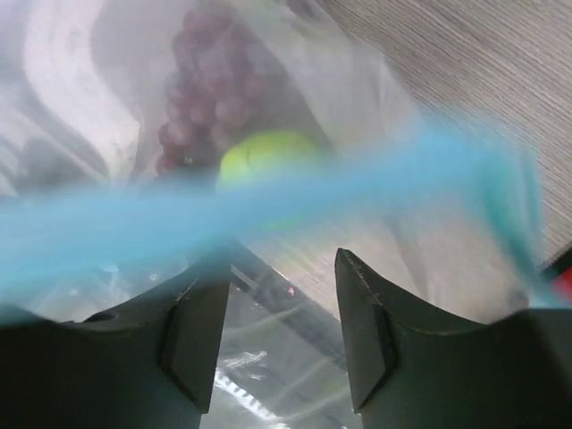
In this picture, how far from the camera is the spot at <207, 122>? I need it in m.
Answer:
0.292 meters.
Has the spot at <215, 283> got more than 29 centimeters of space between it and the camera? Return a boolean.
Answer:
False
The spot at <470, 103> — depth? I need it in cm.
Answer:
22.2 centimeters.
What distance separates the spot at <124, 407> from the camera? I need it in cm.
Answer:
6.0 centimeters.
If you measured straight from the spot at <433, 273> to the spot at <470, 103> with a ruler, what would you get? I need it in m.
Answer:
0.125 meters.
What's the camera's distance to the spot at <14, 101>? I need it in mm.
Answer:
346 millimeters.
